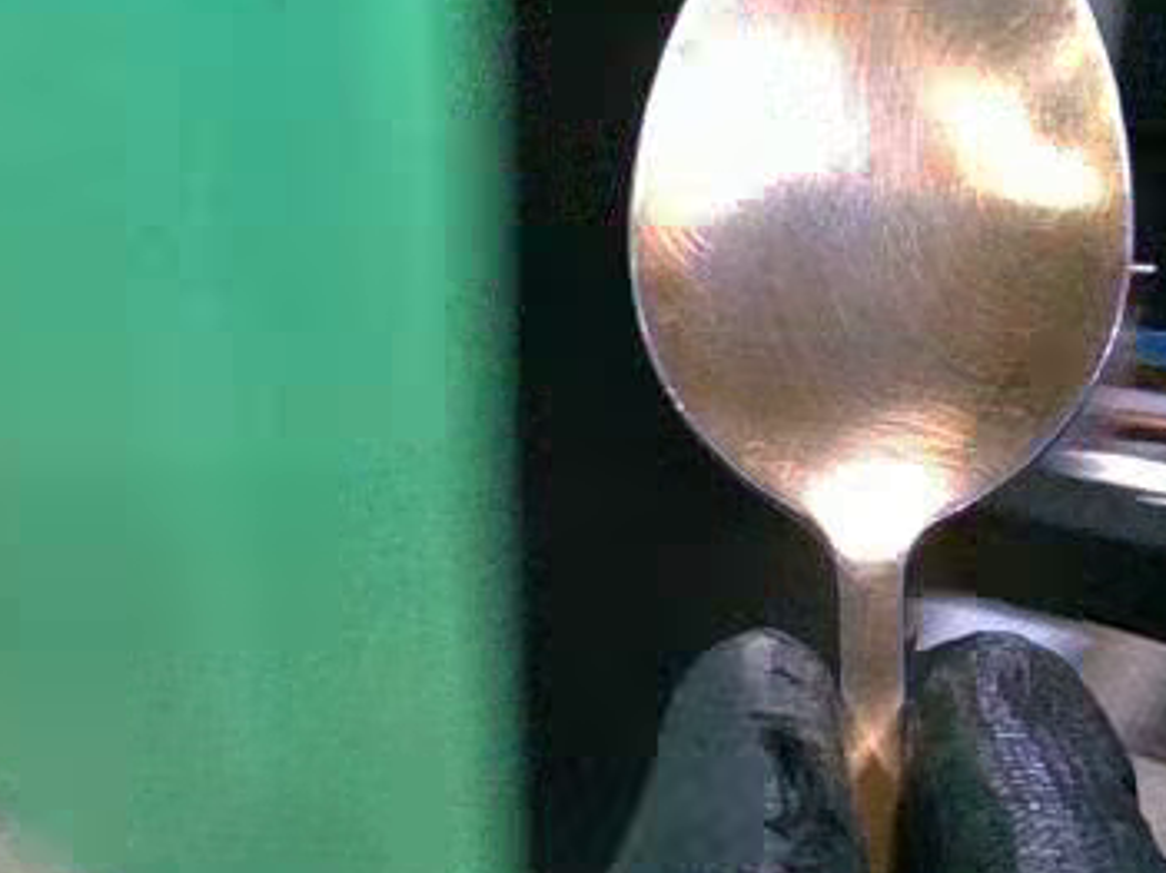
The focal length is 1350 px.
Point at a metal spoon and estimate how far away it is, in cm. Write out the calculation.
Location: (881, 250)
Edges: (634, 242), (1063, 420)
Size in pixels = √((1063 - 634)² + (420 - 242)²) = 464 px
Real size ≈ 4.1 cm
Depth = focal length · real size / size in pixels = 1350 · 4.1 / 464 = 11.9 cm
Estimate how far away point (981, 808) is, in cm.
7.3
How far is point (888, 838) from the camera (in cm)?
8.5
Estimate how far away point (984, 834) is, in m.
0.071
